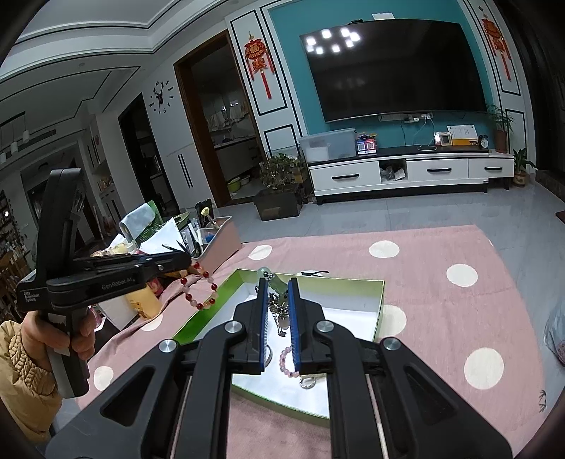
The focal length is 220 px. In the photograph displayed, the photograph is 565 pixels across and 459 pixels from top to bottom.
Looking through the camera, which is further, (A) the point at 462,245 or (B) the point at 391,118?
(B) the point at 391,118

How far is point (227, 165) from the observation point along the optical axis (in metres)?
3.236

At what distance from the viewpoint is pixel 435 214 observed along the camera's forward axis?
127.6cm

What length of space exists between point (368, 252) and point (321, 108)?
1741 millimetres

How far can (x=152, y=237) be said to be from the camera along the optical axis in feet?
2.034

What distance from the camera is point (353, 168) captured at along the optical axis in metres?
1.673

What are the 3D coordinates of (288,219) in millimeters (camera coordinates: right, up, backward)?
(78, 90, -1908)

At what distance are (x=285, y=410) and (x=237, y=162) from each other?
141.99 inches

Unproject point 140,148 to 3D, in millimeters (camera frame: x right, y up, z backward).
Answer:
(-2592, 1497, -3239)

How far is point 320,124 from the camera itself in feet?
6.173

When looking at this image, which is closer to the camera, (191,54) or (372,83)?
(372,83)

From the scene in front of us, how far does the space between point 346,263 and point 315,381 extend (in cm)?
27.6

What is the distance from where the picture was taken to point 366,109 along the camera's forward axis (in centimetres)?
160.5

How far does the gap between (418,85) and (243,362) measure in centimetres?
216.6

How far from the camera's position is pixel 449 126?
4.495 feet

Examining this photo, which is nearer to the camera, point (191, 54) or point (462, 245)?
point (462, 245)

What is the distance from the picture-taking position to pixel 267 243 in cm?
62.9
